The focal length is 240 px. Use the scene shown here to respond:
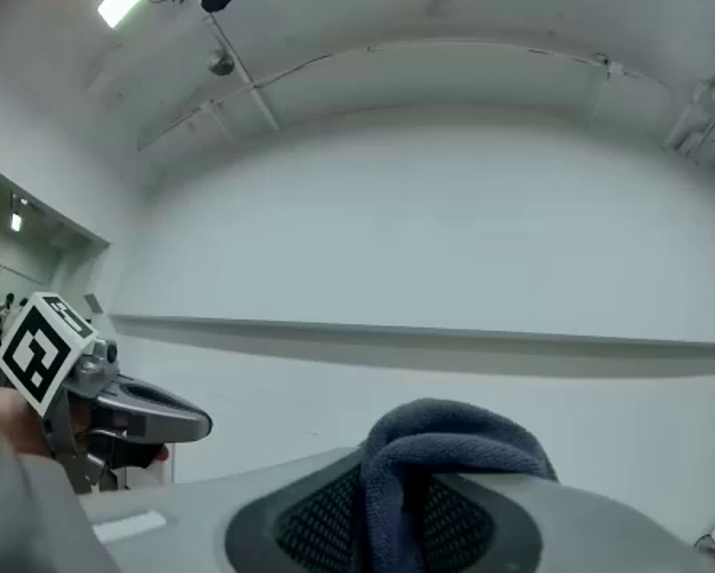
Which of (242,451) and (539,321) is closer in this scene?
(539,321)

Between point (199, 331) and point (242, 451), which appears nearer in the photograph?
point (242, 451)

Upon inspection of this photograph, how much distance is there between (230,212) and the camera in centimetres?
154.9

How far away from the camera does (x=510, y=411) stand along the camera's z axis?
763 millimetres

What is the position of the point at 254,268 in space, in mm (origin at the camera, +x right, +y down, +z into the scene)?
(-540, -101, 1258)

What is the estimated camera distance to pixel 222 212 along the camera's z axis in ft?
5.195

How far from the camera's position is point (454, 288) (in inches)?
35.42

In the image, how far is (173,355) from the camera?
4.695 ft

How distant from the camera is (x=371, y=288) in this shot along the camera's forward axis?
100.6 cm

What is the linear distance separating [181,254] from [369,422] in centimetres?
164.2

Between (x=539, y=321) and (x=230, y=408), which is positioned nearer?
(x=539, y=321)

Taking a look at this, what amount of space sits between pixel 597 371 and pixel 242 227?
6.546 ft

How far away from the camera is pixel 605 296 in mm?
691

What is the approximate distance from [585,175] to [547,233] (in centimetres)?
55.1

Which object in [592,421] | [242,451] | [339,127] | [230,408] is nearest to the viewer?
[592,421]

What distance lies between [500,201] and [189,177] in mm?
2543

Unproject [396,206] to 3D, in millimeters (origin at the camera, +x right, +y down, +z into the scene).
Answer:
(181, -389, 1151)

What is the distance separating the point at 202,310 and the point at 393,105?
180.8 cm

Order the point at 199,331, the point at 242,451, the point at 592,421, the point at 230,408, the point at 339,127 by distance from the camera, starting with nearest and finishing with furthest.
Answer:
the point at 592,421, the point at 242,451, the point at 230,408, the point at 199,331, the point at 339,127

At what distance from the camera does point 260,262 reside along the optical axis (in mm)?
1262

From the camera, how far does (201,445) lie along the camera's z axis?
3.663ft

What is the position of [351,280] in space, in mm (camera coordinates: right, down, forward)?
(-25, -28, 1050)

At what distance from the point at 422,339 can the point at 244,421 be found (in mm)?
996
